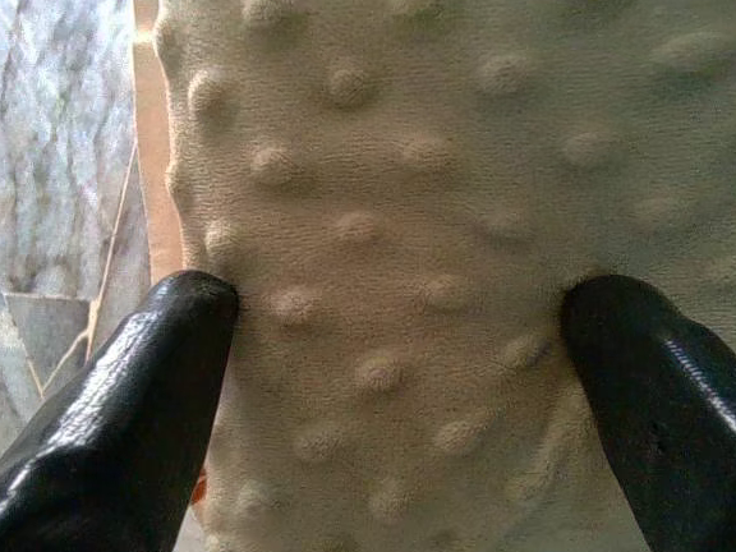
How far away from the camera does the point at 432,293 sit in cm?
9.3

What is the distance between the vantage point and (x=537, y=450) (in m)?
0.097

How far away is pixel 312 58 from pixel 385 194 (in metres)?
0.025

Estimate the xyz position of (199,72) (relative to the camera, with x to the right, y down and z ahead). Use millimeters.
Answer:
(-29, -35, 88)

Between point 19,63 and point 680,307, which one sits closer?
point 680,307

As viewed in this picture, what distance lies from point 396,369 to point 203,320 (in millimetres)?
35

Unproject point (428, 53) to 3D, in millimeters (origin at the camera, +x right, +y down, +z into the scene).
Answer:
(10, -36, 83)

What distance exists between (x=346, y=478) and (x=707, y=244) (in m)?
0.078

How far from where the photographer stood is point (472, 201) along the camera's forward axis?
0.090m

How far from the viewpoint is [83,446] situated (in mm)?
54

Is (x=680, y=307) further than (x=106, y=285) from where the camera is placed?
No

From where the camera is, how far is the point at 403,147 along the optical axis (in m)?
0.087

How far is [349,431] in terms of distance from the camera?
9.7 centimetres

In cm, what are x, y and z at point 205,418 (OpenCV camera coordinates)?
(-2.6, 2.2, 8.2)

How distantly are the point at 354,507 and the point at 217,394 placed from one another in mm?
35

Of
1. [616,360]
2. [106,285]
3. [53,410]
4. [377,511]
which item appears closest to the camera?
[53,410]

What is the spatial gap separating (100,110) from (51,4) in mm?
164

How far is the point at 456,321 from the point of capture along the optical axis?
94mm

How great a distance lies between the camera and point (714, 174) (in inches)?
3.45

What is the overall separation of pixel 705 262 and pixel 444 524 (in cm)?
6.9

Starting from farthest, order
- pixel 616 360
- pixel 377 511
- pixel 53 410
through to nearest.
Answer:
pixel 377 511 > pixel 616 360 > pixel 53 410

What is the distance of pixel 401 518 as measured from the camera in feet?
0.332

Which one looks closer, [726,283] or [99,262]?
[726,283]
